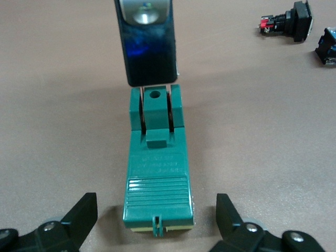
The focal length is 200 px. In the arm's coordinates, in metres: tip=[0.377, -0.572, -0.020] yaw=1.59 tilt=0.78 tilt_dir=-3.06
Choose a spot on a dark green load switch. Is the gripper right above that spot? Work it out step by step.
Dark green load switch: at (157, 178)
Where the gripper would land: (156, 205)
Error right in the picture ≈ 0.006 m
Error up in the picture ≈ 0.003 m
Picture right, in the arm's axes = (cos(yaw), sin(yaw)) = (cos(1.59), sin(1.59)) = (-0.019, 1.000)
Picture up, in the arm's axes = (-sin(yaw), cos(yaw)) = (-1.000, -0.019)
Move = error right · picture right + error up · picture up = 0.006 · (-0.019, 1.000) + 0.003 · (-1.000, -0.019) = (-0.003, 0.006) m
Goal = tip + move = (0.377, -0.572) + (-0.003, 0.006) = (0.374, -0.566) m
Length of the move = √((-0.003)² + 0.006²) = 0.007 m
Lined up (within 0.02 m)? 0.007 < 0.02, so yes
